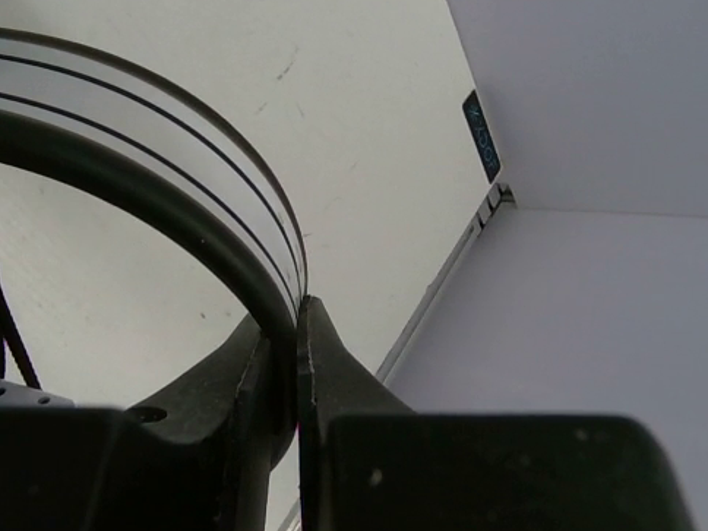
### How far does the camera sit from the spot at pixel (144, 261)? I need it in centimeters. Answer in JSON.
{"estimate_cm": 35.5}

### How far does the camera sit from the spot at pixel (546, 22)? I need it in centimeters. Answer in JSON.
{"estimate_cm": 54.1}

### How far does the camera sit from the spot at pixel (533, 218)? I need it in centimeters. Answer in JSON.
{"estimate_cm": 71.4}

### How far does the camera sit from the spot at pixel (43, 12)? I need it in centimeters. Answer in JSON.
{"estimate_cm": 29.1}

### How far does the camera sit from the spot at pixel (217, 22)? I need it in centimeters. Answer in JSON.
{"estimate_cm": 37.3}

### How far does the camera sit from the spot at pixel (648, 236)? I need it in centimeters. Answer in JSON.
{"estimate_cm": 62.6}

